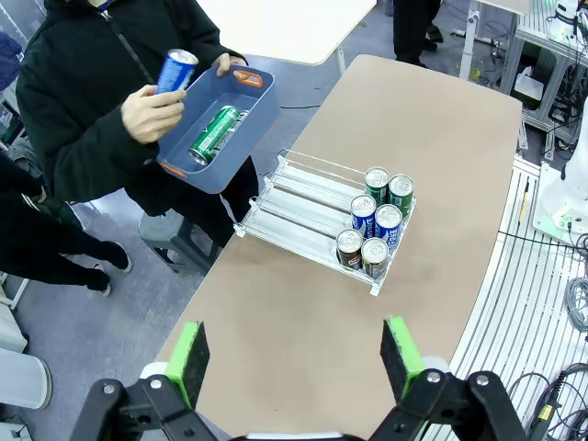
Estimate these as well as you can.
The estimated width of the dark can at (350,239) is 1.7in.
Along the camera's viewing axis, the stool at (163,233) is 58.1in out.
